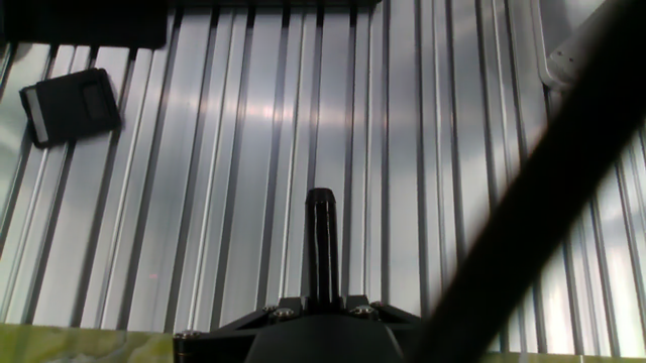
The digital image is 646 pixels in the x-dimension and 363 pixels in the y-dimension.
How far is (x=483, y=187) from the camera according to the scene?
0.504 m

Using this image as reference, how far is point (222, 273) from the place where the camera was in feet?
1.426

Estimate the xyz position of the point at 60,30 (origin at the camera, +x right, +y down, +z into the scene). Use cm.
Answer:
(-28.5, -16.8, 48.7)

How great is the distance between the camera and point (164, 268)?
16.87 inches

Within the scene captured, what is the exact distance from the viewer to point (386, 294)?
45.0 cm

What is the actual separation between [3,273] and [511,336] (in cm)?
48.0

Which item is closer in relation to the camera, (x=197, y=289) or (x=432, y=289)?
(x=197, y=289)

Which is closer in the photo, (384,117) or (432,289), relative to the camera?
(432,289)

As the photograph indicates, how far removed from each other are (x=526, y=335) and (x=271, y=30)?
428mm

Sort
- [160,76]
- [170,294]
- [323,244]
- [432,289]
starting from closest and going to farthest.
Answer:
[323,244] < [170,294] < [432,289] < [160,76]

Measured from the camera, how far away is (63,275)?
41.4 cm

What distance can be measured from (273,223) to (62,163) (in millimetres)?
213

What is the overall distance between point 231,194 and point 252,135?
69 millimetres

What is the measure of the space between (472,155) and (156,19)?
1.257ft

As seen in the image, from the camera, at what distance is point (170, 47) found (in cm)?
50.3

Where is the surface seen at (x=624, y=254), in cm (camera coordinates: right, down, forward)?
(32.6, 7.3, 50.1)

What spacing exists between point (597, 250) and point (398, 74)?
294 mm

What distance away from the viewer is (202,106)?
49.1cm

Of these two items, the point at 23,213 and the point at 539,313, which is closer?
the point at 23,213

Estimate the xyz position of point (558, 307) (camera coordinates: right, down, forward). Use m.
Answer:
(0.239, 0.123, 0.471)

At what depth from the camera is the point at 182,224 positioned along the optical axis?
0.444m

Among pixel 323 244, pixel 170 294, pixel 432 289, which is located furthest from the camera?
pixel 432 289

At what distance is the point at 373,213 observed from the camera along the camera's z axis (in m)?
0.476
